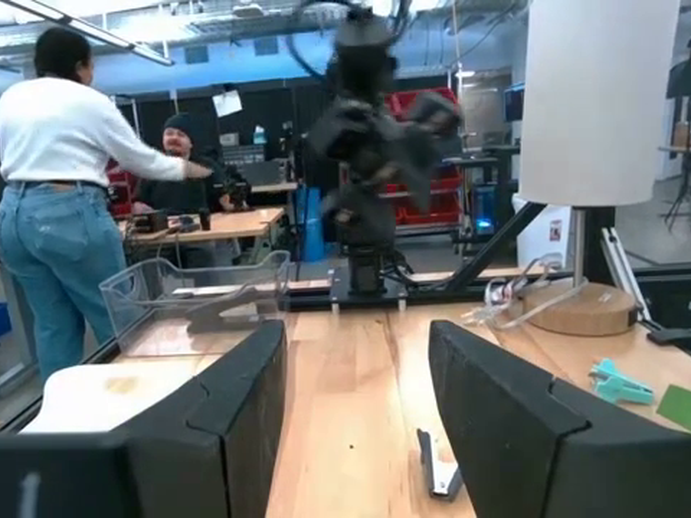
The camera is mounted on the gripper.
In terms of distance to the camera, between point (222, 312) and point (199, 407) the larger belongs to point (222, 312).
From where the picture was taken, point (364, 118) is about 466 mm away.
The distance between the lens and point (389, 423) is 453 mm.
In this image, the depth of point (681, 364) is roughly 530 mm.
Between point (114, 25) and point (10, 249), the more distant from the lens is point (114, 25).
